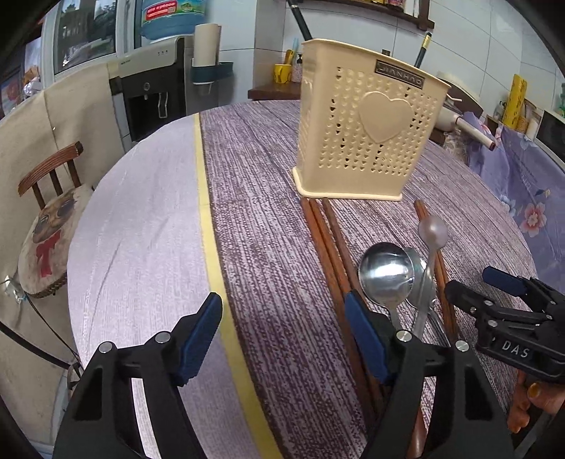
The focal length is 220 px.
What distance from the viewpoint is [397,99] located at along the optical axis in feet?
0.461

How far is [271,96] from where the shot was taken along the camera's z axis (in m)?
0.697

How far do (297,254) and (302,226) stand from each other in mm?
33

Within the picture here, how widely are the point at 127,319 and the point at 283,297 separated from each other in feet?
0.378

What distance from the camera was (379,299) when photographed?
142 millimetres

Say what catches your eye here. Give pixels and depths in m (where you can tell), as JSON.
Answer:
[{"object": "cream perforated utensil holder", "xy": [367, 127], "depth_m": 0.163}, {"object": "water dispenser", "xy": [152, 81]}]

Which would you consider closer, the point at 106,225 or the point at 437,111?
the point at 437,111

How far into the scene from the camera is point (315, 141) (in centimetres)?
17.6

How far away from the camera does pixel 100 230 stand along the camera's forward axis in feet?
0.550

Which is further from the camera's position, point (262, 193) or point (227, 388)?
point (262, 193)

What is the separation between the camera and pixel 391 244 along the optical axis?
155 millimetres

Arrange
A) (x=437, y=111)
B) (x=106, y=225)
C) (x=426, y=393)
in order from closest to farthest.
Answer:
(x=426, y=393), (x=437, y=111), (x=106, y=225)

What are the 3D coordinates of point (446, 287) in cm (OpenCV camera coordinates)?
(13.4, 4.1, 13.7)

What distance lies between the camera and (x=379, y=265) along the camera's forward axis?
0.476 feet

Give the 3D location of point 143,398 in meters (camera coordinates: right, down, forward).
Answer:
(-0.085, 0.098, 0.083)

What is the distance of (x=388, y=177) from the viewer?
0.691 feet

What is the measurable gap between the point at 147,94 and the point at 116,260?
0.763m

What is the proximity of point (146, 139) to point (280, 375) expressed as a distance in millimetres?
419
